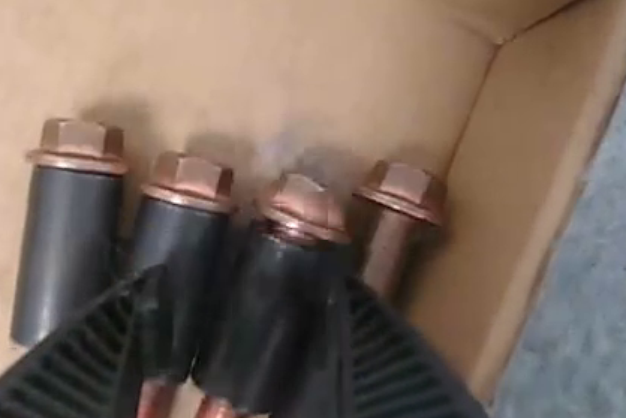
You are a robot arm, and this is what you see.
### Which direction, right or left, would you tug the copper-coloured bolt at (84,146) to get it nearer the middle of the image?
right

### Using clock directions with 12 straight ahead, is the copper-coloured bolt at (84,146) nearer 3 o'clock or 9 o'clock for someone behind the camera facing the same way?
9 o'clock

